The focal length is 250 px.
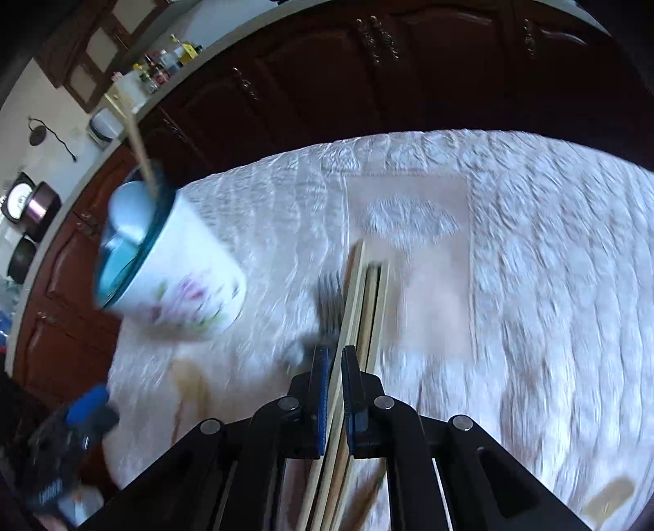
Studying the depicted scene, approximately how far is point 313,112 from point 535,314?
79.1cm

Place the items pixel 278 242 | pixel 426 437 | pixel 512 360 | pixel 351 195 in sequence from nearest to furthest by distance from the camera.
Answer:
pixel 426 437 → pixel 512 360 → pixel 351 195 → pixel 278 242

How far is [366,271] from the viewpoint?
167 millimetres

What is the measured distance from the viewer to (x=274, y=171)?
20.6 centimetres

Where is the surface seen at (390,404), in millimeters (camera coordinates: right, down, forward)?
(20, 38, 77)

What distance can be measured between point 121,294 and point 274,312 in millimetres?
116

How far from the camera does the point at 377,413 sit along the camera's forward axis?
75mm

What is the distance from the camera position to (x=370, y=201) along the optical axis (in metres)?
0.175

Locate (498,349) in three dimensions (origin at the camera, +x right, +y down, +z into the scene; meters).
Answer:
(0.097, 0.034, 0.119)

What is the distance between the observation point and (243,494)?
4.4cm

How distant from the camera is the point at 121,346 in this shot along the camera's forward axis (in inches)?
10.64

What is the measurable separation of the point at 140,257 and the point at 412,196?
0.174 meters

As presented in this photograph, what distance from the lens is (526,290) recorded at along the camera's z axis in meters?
0.121

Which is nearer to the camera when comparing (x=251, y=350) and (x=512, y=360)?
(x=512, y=360)

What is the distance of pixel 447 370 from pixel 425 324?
0.031 meters

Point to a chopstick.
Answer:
(352, 298)

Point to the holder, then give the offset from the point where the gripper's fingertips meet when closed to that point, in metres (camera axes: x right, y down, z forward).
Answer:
(180, 282), offset (-0.091, -0.041, 0.005)

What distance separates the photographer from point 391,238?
171 mm

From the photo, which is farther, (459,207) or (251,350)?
(251,350)
